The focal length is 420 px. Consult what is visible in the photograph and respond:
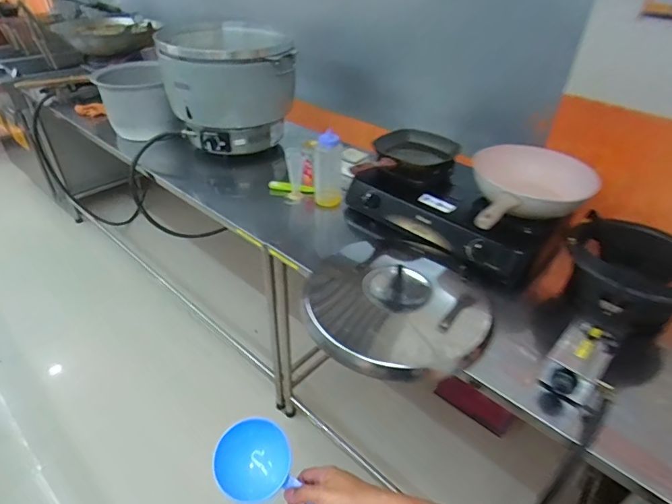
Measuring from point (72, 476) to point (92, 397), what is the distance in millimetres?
318

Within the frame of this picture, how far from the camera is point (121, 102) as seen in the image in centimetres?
164.6

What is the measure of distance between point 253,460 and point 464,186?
32.87 inches

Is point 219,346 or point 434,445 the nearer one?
point 434,445

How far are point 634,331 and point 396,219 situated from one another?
0.652 meters

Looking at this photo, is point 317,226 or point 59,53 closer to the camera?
point 317,226

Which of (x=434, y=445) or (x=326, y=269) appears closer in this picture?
(x=326, y=269)

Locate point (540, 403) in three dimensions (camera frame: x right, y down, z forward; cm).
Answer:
(41.8, 31.0, 86.5)

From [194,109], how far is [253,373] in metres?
1.085

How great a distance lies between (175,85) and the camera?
1.377m

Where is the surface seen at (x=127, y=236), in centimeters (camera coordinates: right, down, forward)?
(-125.5, -9.6, 254.6)

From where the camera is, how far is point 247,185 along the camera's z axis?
1624 mm

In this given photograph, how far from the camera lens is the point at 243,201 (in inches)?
63.49

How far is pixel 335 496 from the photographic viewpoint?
19.96 inches

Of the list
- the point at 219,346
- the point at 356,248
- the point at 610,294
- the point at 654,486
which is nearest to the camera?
the point at 654,486

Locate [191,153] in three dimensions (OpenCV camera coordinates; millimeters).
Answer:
(-546, -372, 1599)

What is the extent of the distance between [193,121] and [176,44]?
0.789 ft

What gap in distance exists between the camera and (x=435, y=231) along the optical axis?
1.149 m

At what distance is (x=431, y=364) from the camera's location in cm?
88.4

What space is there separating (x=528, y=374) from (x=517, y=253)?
13.37 inches

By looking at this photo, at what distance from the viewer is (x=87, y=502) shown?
1513mm

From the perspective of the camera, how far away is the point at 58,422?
5.654 feet

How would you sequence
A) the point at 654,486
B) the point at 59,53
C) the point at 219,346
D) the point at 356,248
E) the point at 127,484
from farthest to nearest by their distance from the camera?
the point at 59,53
the point at 219,346
the point at 127,484
the point at 356,248
the point at 654,486
